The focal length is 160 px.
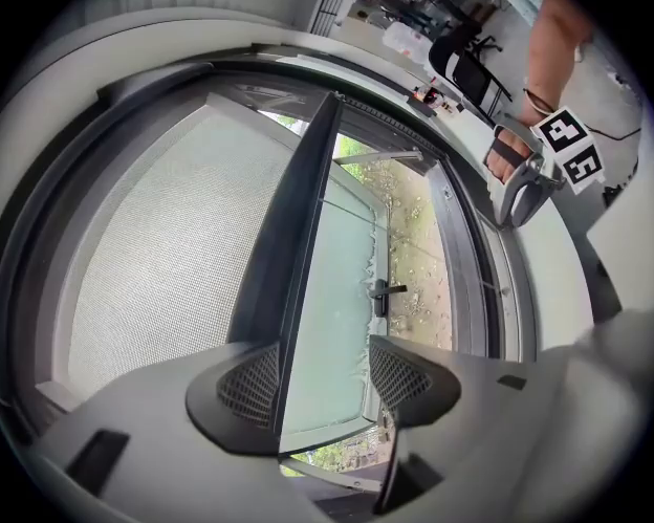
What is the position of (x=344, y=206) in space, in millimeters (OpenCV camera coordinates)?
(62, -196, 549)

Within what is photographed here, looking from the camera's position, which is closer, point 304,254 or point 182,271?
point 304,254

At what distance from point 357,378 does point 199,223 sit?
1.817 feet

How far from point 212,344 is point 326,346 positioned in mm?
254

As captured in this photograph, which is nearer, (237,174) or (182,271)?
(182,271)

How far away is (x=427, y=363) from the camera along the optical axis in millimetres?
61

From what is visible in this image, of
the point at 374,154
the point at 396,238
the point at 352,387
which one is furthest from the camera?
the point at 396,238

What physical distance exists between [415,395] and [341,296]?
1.229ft

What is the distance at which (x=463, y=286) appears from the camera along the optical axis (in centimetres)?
30.0

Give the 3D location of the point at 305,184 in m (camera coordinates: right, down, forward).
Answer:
(-0.021, -0.075, 0.146)

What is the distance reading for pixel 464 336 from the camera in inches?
10.28

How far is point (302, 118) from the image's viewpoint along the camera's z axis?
39.1cm

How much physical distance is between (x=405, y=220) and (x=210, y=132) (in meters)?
0.733

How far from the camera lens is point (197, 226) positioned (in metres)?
0.248

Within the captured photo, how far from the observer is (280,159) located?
1.370ft

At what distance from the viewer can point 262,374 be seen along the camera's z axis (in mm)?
88

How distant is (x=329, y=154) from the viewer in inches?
6.73

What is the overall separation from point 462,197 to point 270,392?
1.716ft

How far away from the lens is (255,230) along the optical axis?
32.3 centimetres

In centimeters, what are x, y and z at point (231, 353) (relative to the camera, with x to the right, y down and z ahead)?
(-5.5, 5.3, 7.5)

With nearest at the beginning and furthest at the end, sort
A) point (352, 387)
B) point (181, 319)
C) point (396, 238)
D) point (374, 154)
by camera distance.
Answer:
point (181, 319)
point (352, 387)
point (374, 154)
point (396, 238)

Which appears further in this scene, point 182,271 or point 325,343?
point 325,343

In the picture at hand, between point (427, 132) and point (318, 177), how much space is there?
0.484m
